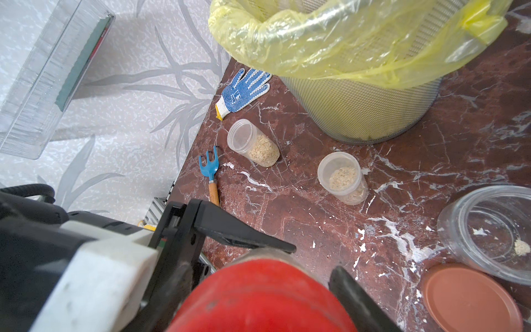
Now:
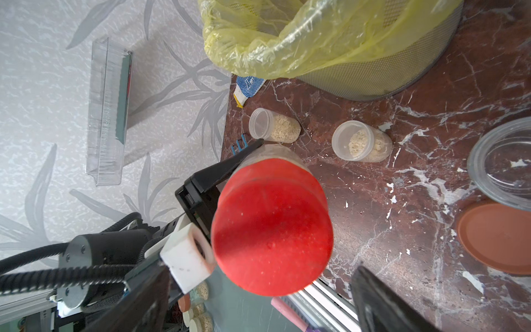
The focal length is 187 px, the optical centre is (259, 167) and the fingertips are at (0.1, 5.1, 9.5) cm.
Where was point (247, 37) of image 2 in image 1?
[262, 18]
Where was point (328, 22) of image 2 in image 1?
[374, 12]
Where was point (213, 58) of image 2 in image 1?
[218, 31]
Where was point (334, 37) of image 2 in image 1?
[367, 39]
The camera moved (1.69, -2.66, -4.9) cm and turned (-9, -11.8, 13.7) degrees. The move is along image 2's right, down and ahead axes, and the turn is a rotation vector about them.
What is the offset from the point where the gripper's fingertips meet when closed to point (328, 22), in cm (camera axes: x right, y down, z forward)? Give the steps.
Same point in image 1: (374, 12)
Lens distortion: small
With the camera's turn undone = (374, 12) rotated by (9, 11.8, -13.7) degrees = (404, -119)
Disparity in y = -119 − 22 = -141 px
Pixels from centre = -119 − 167 = -286 px
Depth = (focal length × move down − pixels from centre × move ahead) ÷ disparity = (187 × (-2.66) − (-286) × (-4.9)) ÷ (-141) = (-497.42 − 1401.4) ÷ (-141) = -1898.82 ÷ (-141) = 13.5 cm
Right of the camera ≈ 5.0 cm
Down from the camera ≈ -9.8 cm
Offset = (right, down, depth) − fingertips = (5.0, -9.8, 13.5) − (0.1, 5.1, 9.5) = (4.9, -14.9, 4.0) cm
Would the fingertips close on that exact spot? no
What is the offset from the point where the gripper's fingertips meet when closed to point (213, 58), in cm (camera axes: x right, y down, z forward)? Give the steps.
Same point in image 1: (218, 31)
Lens distortion: small
With the camera's turn undone = (218, 31) rotated by (9, 11.8, -13.7) degrees = (217, -1)
Disparity in y = -1 − 58 = -59 px
Pixels from centre = -1 − 167 = -168 px
Depth = (focal length × move down − pixels from centre × move ahead) ÷ disparity = (187 × (-2.66) − (-168) × (-4.9)) ÷ (-59) = (-497.42 − 823.2) ÷ (-59) = -1320.62 ÷ (-59) = 22.4 cm
Right of the camera ≈ -5.4 cm
Down from the camera ≈ -12.1 cm
Offset = (right, down, depth) − fingertips = (-5.4, -12.1, 22.4) − (0.1, 5.1, 9.5) = (-5.5, -17.2, 12.9) cm
Would the fingertips close on that exact spot? no
